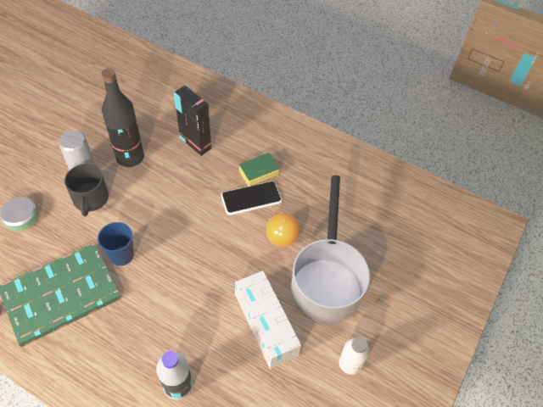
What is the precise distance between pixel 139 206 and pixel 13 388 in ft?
3.172

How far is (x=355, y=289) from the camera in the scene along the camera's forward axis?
1.345m

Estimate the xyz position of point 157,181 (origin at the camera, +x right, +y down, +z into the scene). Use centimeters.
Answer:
(-29.9, -5.9, 150.1)

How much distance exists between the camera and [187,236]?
1.411 m

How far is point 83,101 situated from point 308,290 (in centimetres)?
85.8

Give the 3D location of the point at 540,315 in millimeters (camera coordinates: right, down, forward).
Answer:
(1030, 426, 2187)

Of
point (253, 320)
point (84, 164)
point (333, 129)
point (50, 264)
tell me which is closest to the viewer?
point (253, 320)

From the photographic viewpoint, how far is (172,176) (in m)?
1.510

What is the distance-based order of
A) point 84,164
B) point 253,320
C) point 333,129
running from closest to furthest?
point 253,320 < point 84,164 < point 333,129

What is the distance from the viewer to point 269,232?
53.75 inches

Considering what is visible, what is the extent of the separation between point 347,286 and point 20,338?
73.4cm

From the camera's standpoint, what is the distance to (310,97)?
2.778 m

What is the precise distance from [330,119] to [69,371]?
5.957ft

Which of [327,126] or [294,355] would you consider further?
[327,126]

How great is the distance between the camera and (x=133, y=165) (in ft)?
4.991

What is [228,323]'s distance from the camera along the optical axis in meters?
1.289

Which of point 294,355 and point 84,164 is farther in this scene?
point 84,164

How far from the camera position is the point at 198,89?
1693 millimetres

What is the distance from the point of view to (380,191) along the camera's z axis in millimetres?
1512

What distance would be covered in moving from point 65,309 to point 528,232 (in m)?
1.902

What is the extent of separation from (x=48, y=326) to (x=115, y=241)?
0.790 feet

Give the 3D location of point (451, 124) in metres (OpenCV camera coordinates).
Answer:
(0.857, -0.377, 2.720)

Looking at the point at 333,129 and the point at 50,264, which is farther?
the point at 333,129
